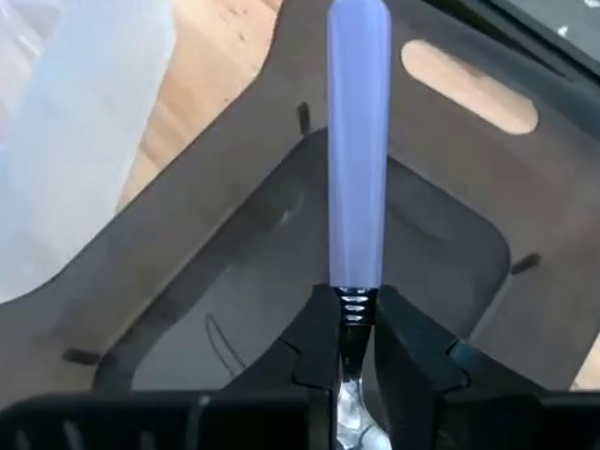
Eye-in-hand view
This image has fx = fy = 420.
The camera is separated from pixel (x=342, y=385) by 98 millimeters.
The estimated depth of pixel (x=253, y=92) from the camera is 232 millimeters.
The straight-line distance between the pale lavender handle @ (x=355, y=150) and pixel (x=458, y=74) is 152 millimeters.
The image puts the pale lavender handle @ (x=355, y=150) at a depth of 110 millimeters.
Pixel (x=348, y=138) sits 111 millimeters from the camera.
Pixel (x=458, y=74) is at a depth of 228 millimeters.
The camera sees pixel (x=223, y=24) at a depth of 252 millimeters.
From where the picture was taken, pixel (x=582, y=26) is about 233 millimeters away.
